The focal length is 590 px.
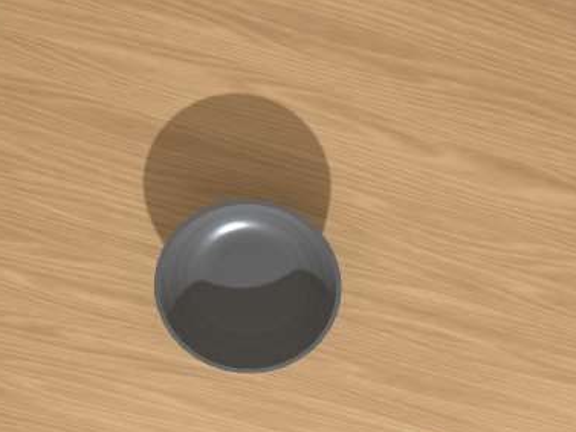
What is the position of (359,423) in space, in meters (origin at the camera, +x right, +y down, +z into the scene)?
(0.047, 0.136, 0.388)

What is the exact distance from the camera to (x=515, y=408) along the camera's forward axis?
0.387m

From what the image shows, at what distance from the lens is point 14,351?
0.369 meters

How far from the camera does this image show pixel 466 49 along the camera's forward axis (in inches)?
12.77

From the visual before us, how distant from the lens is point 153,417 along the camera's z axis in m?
0.384

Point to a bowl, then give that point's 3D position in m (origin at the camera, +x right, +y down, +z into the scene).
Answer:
(248, 286), at (-0.024, 0.043, 0.356)

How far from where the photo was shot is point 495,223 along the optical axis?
1.155 ft

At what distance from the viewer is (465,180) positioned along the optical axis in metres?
0.345

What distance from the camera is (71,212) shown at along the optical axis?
1.133 feet

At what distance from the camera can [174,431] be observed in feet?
1.270

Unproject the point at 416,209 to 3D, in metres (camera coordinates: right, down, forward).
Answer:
(0.076, -0.004, 0.349)

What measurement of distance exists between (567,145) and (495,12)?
3.44 inches

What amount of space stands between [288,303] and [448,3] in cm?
19.4
